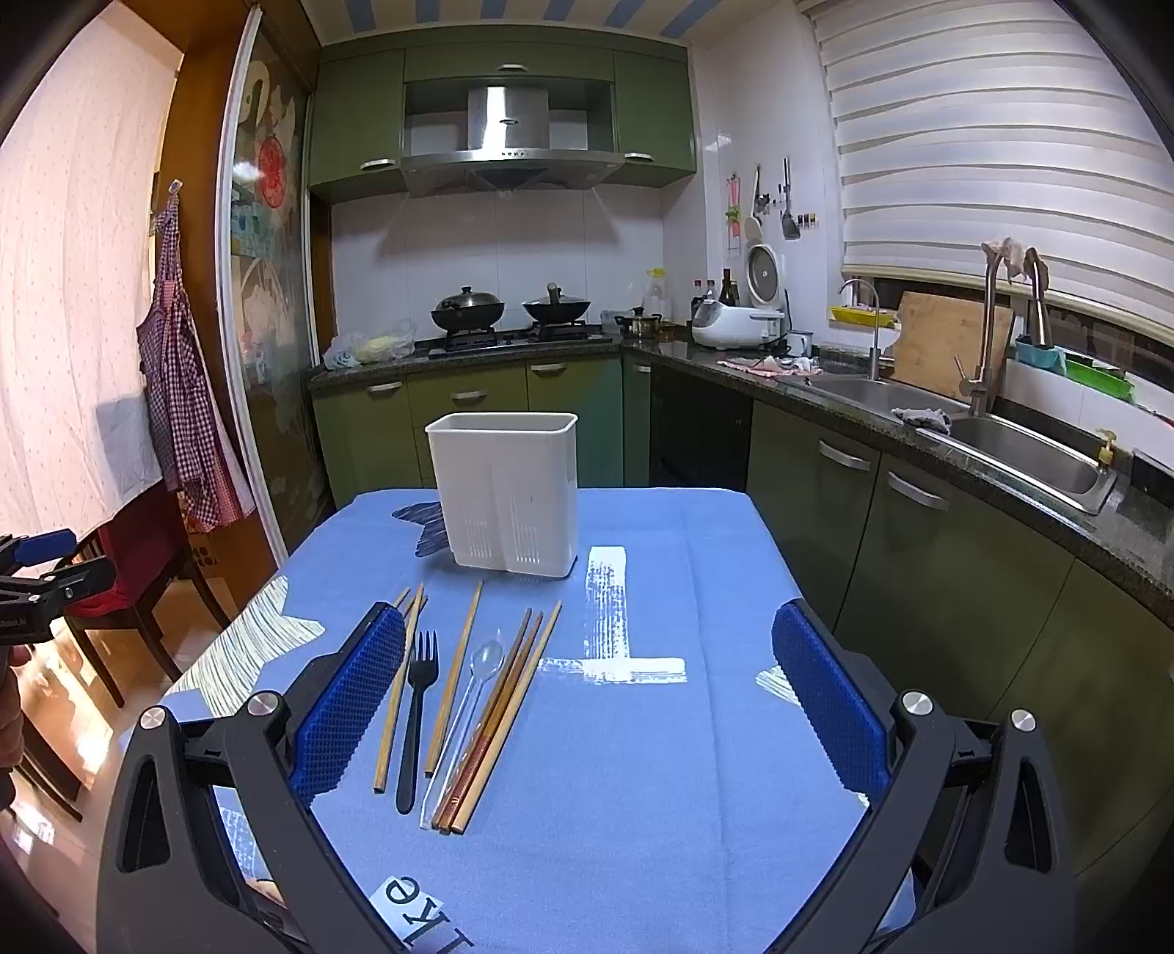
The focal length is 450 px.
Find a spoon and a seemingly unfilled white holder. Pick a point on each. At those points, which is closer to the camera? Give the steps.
Spoon: at (486, 660), depth ≈ 35.4 cm
Seemingly unfilled white holder: at (507, 481), depth ≈ 42.5 cm
Comparison: 35.4 < 42.5
Answer: spoon
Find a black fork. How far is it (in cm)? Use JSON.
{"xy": [422, 674], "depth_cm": 33.3}
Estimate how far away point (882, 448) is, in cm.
66.0
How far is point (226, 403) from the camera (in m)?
0.96
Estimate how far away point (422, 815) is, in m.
0.21
